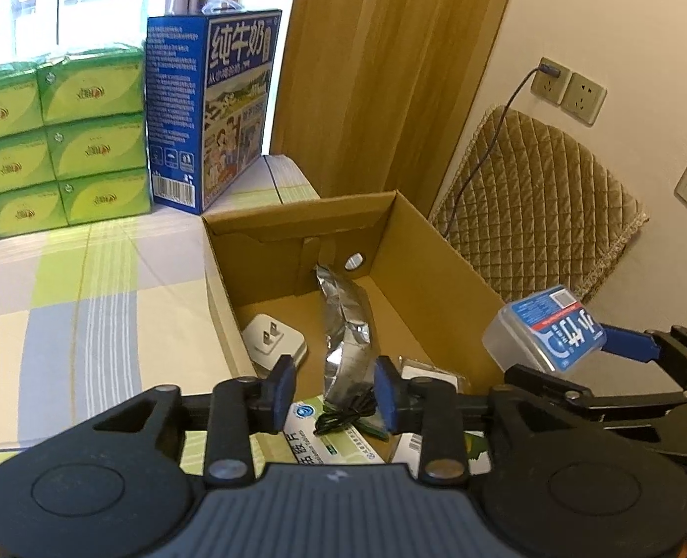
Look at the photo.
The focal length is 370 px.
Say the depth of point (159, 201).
Close to 49.3 centimetres.
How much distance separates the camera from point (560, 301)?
Around 20.8 centimetres.
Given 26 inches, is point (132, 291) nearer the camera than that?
Yep
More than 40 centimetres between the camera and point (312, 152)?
Yep
